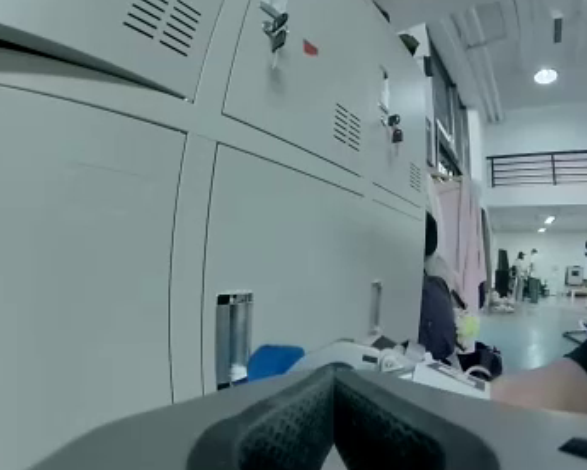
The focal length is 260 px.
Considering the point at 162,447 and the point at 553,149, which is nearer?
the point at 162,447

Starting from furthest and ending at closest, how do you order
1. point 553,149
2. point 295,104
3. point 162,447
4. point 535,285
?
1. point 535,285
2. point 553,149
3. point 295,104
4. point 162,447

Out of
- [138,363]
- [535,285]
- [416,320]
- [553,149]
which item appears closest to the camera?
[138,363]

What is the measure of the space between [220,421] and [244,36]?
0.341 meters

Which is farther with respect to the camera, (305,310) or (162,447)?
(305,310)

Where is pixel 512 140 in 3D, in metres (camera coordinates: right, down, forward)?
(4.460, -2.050, 4.027)

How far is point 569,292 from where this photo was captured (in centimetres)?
343.0

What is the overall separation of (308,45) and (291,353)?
414 millimetres

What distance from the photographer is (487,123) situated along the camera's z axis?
173.14 inches

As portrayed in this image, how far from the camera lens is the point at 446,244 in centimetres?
112.8

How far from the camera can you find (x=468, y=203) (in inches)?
44.46

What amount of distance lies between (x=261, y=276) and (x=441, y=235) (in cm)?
107.1

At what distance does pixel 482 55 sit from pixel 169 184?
5616 millimetres

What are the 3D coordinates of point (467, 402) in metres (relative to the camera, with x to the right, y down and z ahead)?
(0.054, 0.054, 0.061)

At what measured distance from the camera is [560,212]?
3.548 m

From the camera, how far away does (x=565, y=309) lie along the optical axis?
335.1cm

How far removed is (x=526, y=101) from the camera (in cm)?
376.7

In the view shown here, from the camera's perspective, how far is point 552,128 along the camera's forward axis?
11.495 ft

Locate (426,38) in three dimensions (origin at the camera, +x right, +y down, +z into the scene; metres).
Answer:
(1.286, -2.056, 2.063)

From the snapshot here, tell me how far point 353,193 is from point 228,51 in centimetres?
26.0

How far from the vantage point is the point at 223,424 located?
6.2 cm

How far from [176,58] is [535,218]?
6.445 meters
